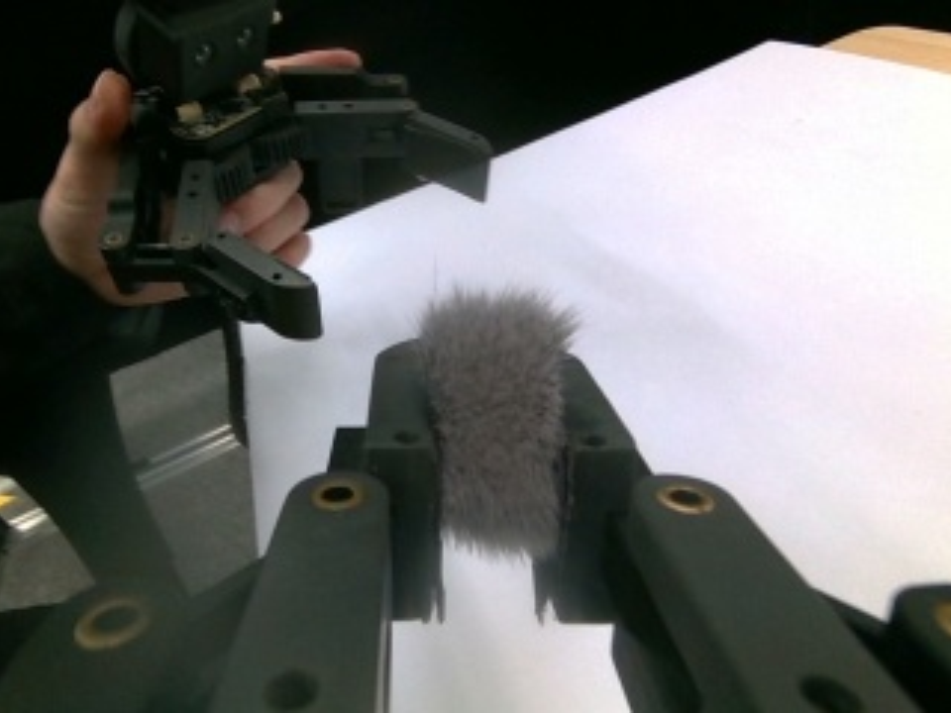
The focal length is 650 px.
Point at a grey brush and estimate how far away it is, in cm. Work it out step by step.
Position in the image: (491, 453)
Edge pixels: (432, 417), (562, 425)
Span in the image = √((562 − 432)² + (425 − 417)²) = 130 px
Actual span ≈ 1.6 cm
Distance = focal length × actual span ÷ span in the image = 650 × 1.6 ÷ 130 = 8.0 cm
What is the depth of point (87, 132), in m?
0.228
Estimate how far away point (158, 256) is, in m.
0.200
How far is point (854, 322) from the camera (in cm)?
29.1
